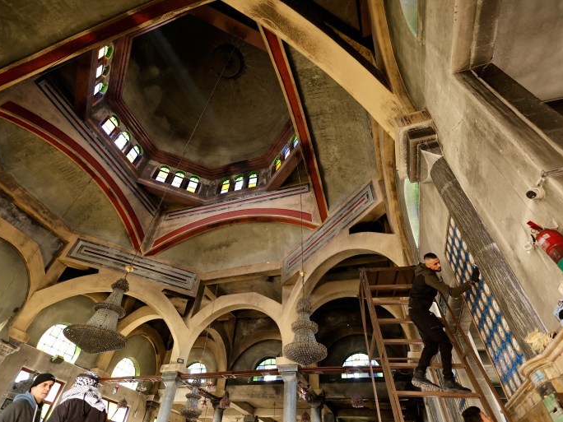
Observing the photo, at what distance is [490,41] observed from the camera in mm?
2770

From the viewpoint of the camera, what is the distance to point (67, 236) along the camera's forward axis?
29.9 feet

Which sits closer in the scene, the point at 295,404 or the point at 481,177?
the point at 481,177

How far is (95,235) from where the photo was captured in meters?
9.76

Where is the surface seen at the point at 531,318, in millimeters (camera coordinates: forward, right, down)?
(2109, 1511, 654)

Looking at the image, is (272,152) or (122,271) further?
(272,152)

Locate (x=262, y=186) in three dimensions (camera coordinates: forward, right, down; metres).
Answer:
(11.55, -0.67, -0.85)

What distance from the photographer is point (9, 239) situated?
8.04 metres

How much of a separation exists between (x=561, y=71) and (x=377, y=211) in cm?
390

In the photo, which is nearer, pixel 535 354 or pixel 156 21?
pixel 535 354

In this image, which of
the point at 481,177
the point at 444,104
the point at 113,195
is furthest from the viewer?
the point at 113,195

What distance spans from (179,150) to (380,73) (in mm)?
10230

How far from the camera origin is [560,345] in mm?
1856

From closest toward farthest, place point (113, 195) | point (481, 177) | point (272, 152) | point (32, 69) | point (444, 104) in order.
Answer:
1. point (481, 177)
2. point (444, 104)
3. point (32, 69)
4. point (113, 195)
5. point (272, 152)

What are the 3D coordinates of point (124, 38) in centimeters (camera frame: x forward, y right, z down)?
(989, -468, -516)

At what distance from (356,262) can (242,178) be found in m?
5.75

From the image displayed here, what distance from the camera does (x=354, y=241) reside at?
711 cm

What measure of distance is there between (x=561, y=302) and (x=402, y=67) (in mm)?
3388

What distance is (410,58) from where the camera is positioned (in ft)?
13.1

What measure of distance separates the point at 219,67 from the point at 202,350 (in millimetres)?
10909

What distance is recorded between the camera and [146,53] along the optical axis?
40.1 ft

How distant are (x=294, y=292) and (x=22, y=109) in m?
7.71

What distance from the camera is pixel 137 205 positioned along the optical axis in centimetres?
1090
